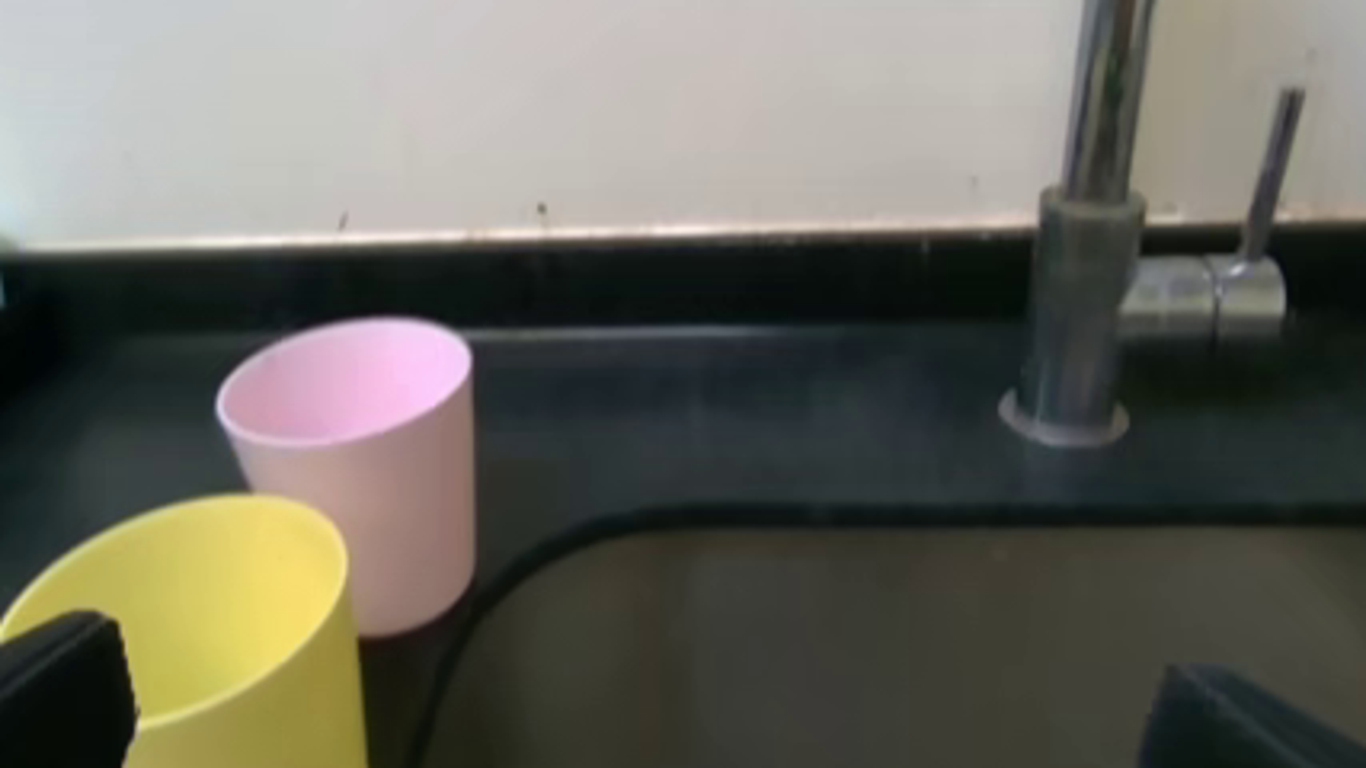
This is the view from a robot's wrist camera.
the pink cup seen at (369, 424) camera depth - 14 inches.
